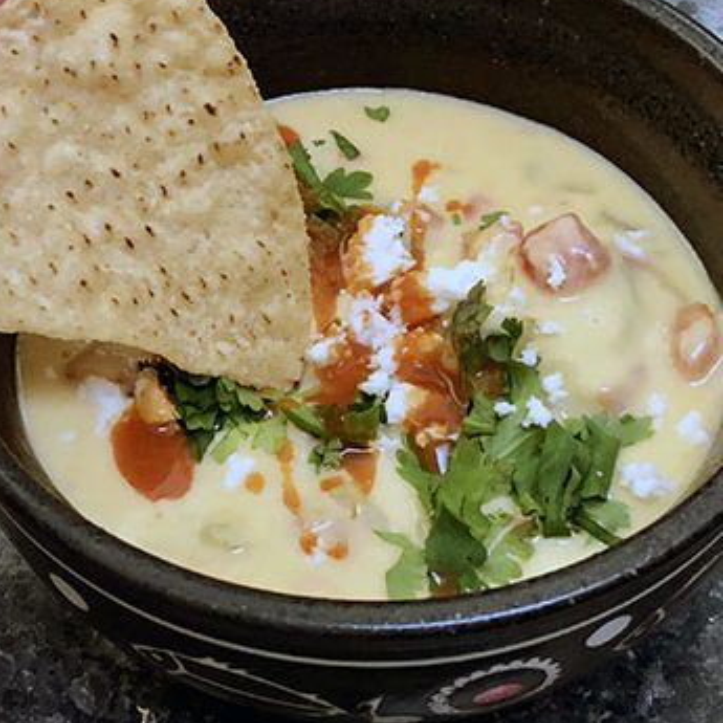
- Say whether the spot at column 533, row 11 sits closer to the lens than the spot at column 32, row 179 does. Yes or no?
- No
- So is the diced tomato at column 562, row 256 further from the camera than 20 inches, would you say? Yes or no?
- No
- How much distance separates the camera from the green herb garnish at column 514, row 466? Use inches.
- The green herb garnish at column 514, row 466 lies at roughly 14.2 inches from the camera.
- I want to know how far the spot at column 625, row 363 is from the camera. Use inches.
- The spot at column 625, row 363 sits 15.0 inches from the camera.
- Let me know the depth of the spot at column 495, row 564. Use inches.
- Measured from the camera, the spot at column 495, row 564 is 14.0 inches away.
- Please determine how far apart the diced tomato at column 562, row 256 and the green herb garnish at column 514, row 466 are. Use inches.
- Measured in 3D, the distance from the diced tomato at column 562, row 256 to the green herb garnish at column 514, row 466 is 1.7 inches.
- Please determine how far apart the spot at column 32, row 179 and the spot at column 495, row 564 are. Use inches.
- Straight-line distance, the spot at column 32, row 179 to the spot at column 495, row 564: 3.3 inches.
